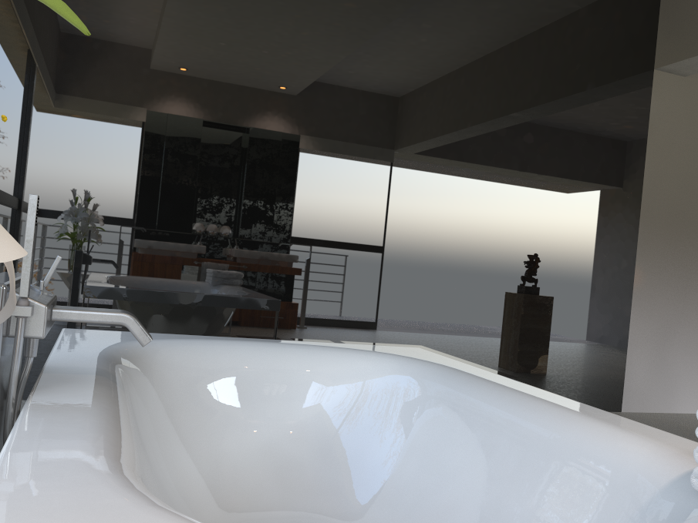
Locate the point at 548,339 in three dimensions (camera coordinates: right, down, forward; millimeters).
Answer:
(1273, 497, 4337)

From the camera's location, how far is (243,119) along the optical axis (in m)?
3.65

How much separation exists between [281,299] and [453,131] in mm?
1438

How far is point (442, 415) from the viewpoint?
6.80ft

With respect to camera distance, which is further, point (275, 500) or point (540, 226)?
point (540, 226)

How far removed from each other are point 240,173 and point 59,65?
1.01 m

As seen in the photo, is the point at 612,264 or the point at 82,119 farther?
the point at 612,264

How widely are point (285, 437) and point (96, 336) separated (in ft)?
2.29

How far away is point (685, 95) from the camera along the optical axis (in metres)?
4.65

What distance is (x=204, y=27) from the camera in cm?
357

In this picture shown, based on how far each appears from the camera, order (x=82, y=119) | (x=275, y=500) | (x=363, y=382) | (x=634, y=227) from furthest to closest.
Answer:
(x=634, y=227) > (x=82, y=119) > (x=363, y=382) > (x=275, y=500)

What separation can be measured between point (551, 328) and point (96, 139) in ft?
9.52

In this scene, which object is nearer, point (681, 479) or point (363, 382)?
point (681, 479)

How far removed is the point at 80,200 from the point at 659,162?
3650mm

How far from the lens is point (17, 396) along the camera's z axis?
141 centimetres

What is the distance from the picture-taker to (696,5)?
4265 mm

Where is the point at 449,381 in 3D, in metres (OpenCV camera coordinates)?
(0.31, 0.38, 2.13)

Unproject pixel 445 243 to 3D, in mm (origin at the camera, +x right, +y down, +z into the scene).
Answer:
(576, -110, 4075)

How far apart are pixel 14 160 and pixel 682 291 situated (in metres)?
4.21

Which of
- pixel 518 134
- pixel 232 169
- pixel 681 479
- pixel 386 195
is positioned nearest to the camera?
pixel 681 479

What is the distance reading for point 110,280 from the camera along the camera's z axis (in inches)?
136

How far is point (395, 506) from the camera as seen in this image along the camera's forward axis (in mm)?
2002

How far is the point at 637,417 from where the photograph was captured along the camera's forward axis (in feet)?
14.4
